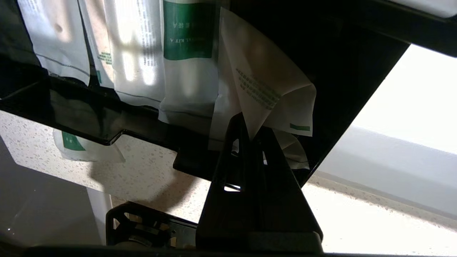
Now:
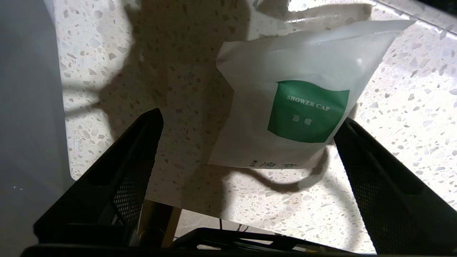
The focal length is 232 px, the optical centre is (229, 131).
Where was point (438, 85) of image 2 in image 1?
hidden
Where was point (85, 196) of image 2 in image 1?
on the gripper
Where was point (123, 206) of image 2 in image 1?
on the gripper
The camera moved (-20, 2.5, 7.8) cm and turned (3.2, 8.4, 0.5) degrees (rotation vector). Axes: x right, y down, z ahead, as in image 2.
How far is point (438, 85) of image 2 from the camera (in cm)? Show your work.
Same point in image 1: hidden, so can't triangulate
Depth by eye ~ 11.5 cm
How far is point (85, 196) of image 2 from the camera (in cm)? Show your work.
Same point in image 1: it moves with the camera, so can't triangulate
Depth by eye ~ 7.1 cm
